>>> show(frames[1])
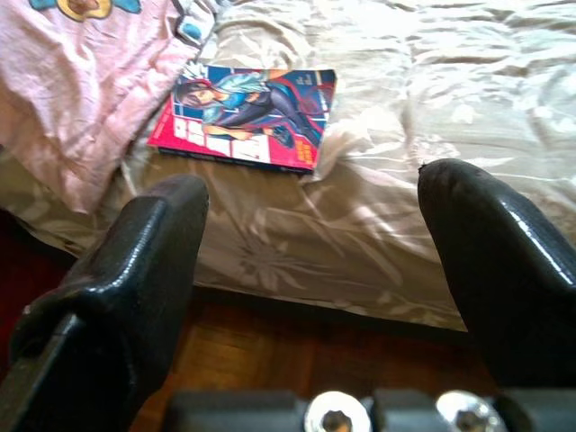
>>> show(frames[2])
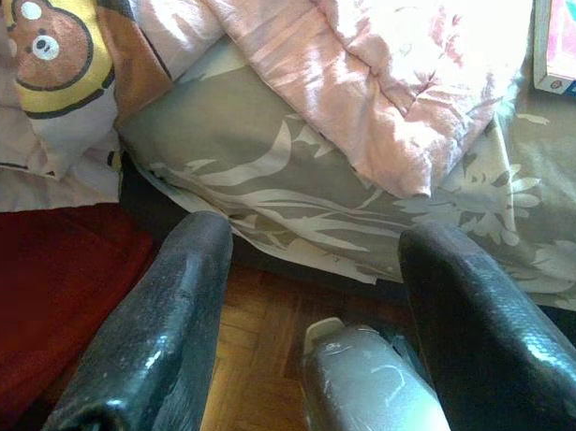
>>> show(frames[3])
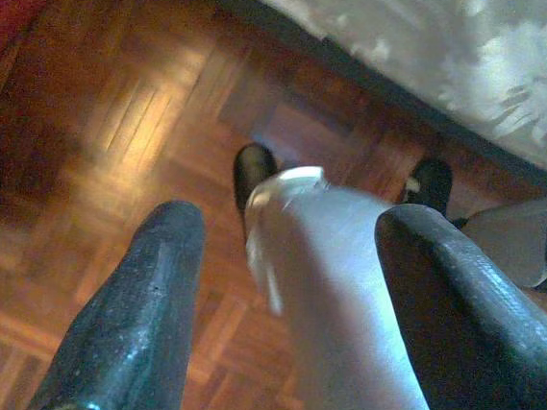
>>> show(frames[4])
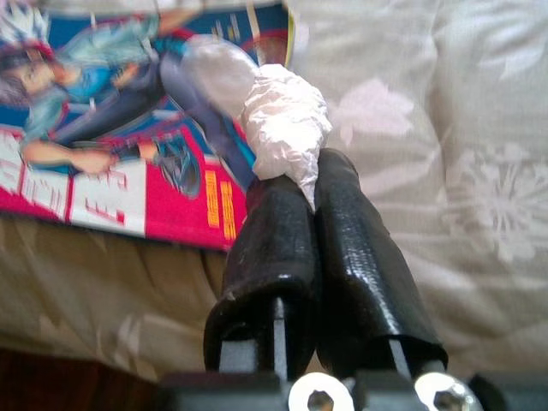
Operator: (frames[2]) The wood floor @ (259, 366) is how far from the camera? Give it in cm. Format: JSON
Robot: {"value_cm": 61.9}
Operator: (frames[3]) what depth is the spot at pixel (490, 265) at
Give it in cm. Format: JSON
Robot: {"value_cm": 7.2}
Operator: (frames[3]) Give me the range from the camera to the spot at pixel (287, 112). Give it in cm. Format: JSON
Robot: {"value_cm": 61.9}
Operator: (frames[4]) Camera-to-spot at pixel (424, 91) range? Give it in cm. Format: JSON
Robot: {"value_cm": 20.4}
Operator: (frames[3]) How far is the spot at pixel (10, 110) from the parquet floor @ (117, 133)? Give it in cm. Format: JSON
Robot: {"value_cm": 16.5}
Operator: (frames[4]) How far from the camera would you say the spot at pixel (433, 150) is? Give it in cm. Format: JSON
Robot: {"value_cm": 18.7}
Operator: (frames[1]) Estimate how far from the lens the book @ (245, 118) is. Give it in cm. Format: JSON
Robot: {"value_cm": 46.2}
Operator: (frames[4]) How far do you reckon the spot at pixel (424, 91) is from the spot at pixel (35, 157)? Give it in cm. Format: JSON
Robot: {"value_cm": 23.8}
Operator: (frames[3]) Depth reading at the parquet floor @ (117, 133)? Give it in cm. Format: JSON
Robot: {"value_cm": 60.4}
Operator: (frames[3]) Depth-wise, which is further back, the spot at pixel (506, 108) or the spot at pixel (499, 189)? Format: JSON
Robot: {"value": "spot at pixel (499, 189)"}
